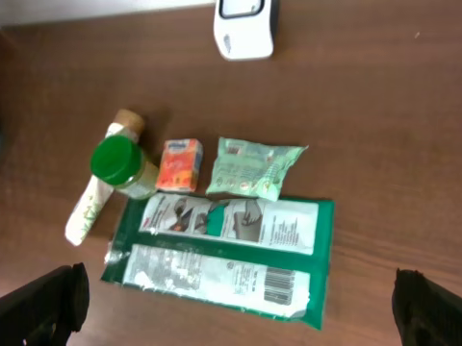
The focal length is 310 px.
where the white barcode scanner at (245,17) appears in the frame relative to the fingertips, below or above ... above
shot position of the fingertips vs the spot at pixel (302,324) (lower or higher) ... higher
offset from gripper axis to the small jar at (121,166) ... left 14.3 cm and down 8.7 cm
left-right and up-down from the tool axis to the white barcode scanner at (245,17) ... right 1.6 cm and up 8.8 cm
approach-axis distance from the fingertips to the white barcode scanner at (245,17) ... 44.0 cm
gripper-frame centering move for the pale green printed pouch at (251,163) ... right 2.2 cm and down 8.5 cm
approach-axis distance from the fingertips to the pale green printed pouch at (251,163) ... 29.5 cm
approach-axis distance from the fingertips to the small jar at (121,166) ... 29.0 cm
